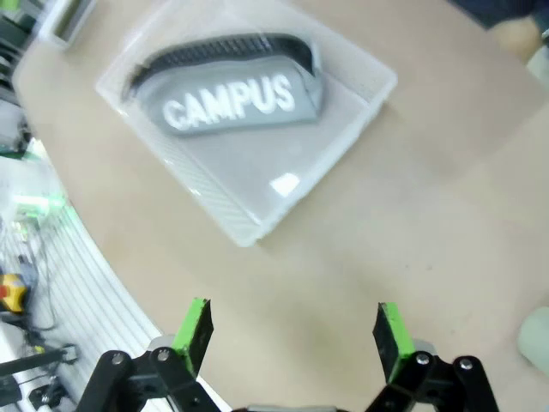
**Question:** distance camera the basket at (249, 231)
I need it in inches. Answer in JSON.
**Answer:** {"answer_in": 11.5}

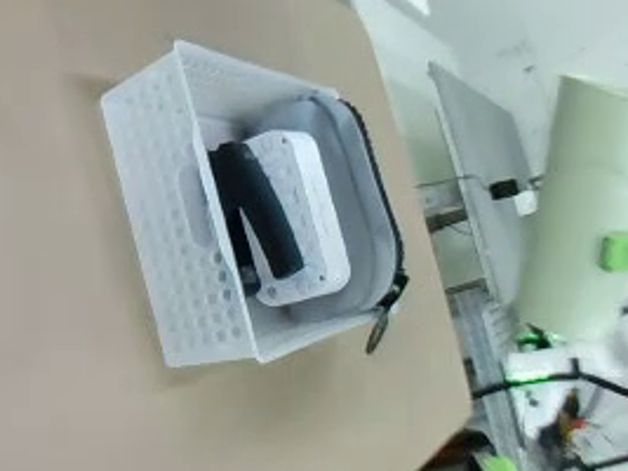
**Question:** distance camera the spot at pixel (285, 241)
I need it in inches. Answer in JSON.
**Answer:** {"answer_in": 25.0}

